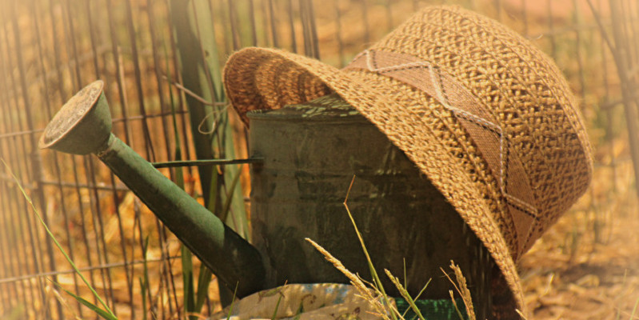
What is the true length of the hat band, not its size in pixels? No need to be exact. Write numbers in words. eighteen centimetres
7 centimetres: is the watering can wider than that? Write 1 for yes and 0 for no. 1
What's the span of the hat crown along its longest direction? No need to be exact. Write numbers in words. nineteen centimetres
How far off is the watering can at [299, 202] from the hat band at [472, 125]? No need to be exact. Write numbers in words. fifteen centimetres
